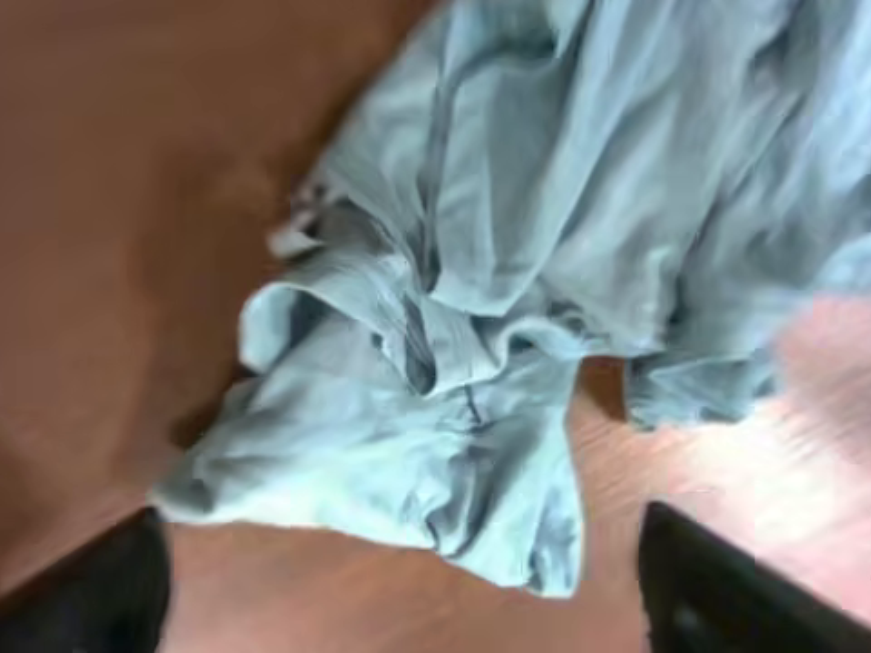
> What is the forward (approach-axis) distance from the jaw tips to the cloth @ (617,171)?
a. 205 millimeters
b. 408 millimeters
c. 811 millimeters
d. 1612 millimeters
a
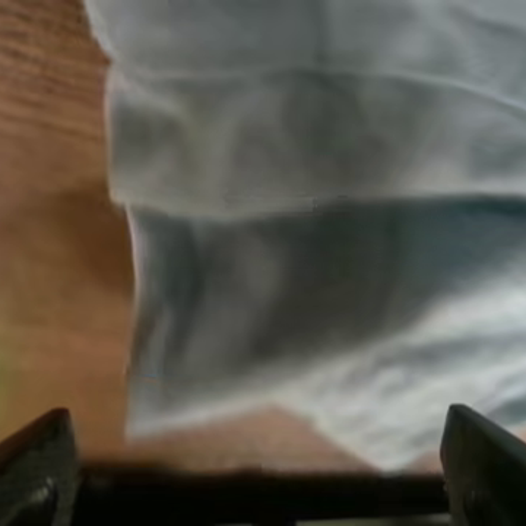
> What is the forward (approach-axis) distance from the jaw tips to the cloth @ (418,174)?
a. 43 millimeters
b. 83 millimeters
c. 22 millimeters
c
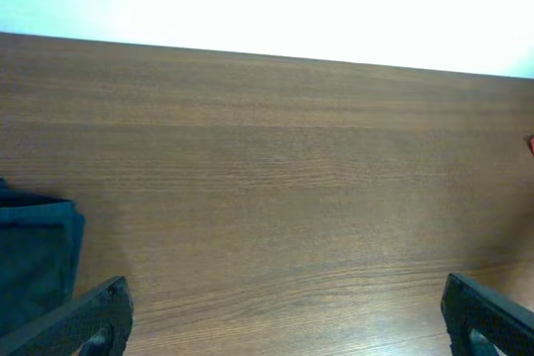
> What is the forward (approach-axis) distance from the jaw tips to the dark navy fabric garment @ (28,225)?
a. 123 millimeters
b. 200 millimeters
b
